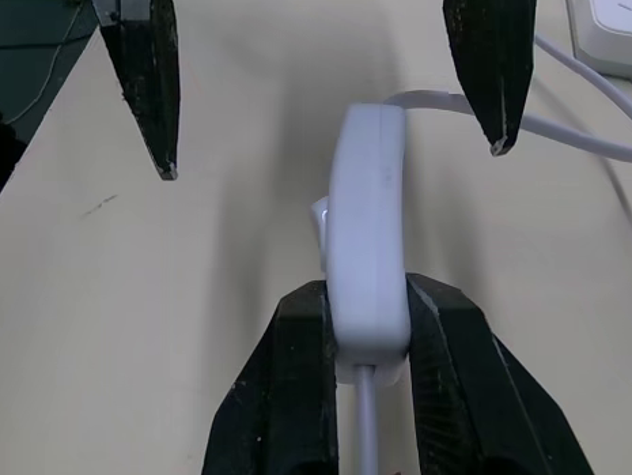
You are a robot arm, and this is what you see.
Estimate depth: the spot at column 381, row 221. Measure in m.
=> approximately 0.093 m
Compute the depth of the spot at column 336, row 159 in camera coordinates. Measure in m.
=> approximately 0.102 m
What's the additional depth of the spot at column 286, row 98 compared with the spot at column 260, row 383? Measure in m.
=> approximately 0.197 m
From the camera, how far is the spot at column 152, row 394? Measure in m.
=> approximately 0.177 m
Which one is more distant from the lens: the spot at column 42, row 136 or the spot at column 241, row 285?
=> the spot at column 42, row 136
I'd like to know the distance between the spot at column 336, row 159 and the spot at column 152, row 394. Measure in m.
=> approximately 0.116 m
dist the spot at column 381, row 221 to the spot at column 42, row 136? Measure in m.
=> approximately 0.209 m
